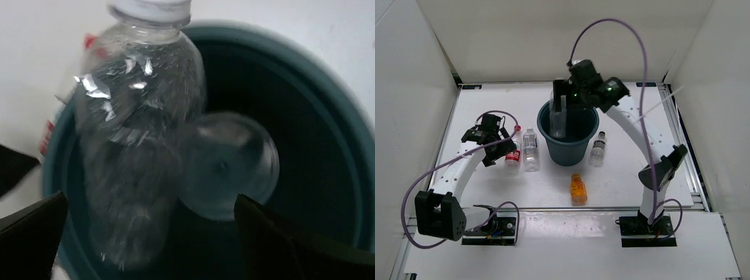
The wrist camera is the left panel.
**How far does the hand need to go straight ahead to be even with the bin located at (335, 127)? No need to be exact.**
5 centimetres or so.

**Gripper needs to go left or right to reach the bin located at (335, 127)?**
For the bin located at (335, 127), it's right.

